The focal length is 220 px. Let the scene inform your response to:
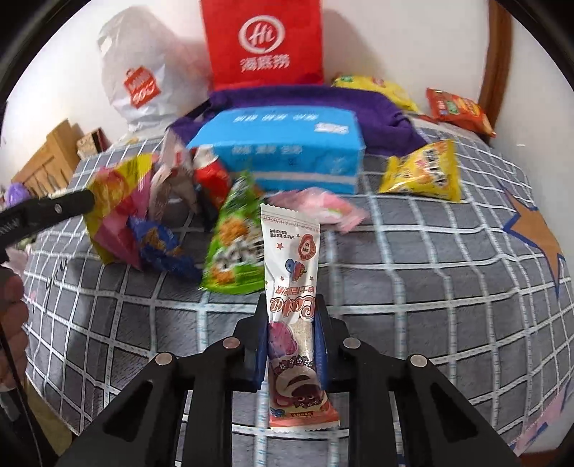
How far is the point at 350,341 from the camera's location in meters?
0.078

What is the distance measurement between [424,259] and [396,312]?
2.24 inches

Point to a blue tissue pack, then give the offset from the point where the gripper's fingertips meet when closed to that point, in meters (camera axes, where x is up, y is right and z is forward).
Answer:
[287,151], offset (0.110, -0.004, 0.035)

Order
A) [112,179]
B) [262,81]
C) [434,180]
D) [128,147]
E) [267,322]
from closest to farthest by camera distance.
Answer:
[267,322] → [112,179] → [434,180] → [128,147] → [262,81]

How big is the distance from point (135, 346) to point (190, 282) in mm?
68

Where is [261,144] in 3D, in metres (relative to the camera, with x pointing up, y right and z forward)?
(0.079, -0.024, 0.162)

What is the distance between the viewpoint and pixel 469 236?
0.160m

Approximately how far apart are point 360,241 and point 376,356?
106 millimetres

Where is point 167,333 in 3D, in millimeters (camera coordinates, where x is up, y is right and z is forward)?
(-60, -83, 123)

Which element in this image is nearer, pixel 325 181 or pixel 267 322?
pixel 267 322

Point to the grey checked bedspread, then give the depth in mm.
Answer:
[413, 305], 124 mm

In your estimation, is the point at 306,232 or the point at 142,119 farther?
the point at 142,119

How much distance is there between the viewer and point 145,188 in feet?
0.500

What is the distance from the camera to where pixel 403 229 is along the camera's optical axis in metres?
0.169

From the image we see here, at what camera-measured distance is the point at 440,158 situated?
16.1cm

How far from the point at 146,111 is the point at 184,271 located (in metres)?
0.452

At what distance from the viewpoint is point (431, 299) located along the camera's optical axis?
12.6 centimetres

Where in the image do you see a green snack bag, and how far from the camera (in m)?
[237, 252], 0.125 m

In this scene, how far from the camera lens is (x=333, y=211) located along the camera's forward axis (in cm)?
13.7

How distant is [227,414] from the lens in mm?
48
